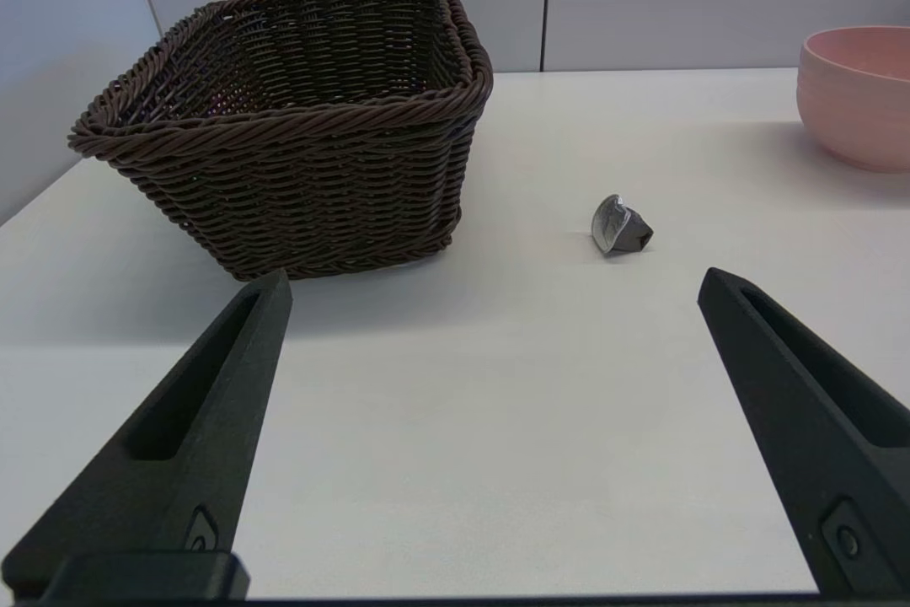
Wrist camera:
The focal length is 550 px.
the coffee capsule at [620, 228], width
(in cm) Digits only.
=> 3.5
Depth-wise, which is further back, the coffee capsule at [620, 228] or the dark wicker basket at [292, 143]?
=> coffee capsule
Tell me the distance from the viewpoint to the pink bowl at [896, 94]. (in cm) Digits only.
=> 33.7
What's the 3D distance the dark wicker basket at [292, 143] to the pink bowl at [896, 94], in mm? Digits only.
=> 366
